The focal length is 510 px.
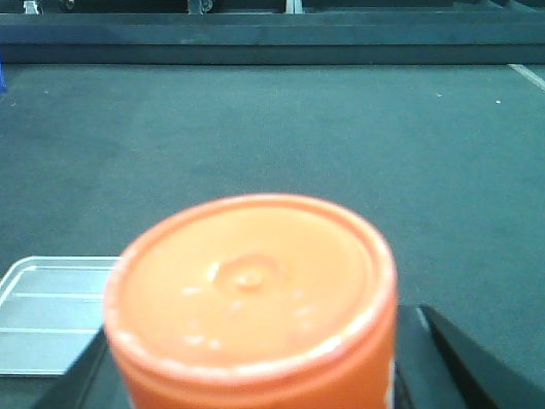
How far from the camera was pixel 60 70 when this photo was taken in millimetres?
1038

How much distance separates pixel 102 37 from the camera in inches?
41.43

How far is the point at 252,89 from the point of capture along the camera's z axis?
0.951 meters

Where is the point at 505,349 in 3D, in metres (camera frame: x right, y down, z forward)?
(0.190, 0.119, 0.424)

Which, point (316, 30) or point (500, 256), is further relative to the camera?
point (316, 30)

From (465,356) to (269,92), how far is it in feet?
2.879

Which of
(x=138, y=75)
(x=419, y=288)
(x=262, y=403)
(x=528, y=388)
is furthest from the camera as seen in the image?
(x=138, y=75)

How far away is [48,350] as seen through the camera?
0.420 meters

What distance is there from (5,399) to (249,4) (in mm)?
1734

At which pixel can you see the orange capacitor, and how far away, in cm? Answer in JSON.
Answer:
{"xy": [248, 302], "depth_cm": 7.3}

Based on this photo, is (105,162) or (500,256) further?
(105,162)

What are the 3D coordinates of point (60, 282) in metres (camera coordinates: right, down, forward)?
(-0.205, 0.076, 0.493)

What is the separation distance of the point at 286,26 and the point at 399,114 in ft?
1.097

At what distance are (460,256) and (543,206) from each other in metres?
0.157

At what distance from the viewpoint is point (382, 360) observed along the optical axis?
2.88 inches

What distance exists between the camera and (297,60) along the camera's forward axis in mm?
1062

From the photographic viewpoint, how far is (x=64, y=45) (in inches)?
41.76

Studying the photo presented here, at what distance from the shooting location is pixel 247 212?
3.61 inches
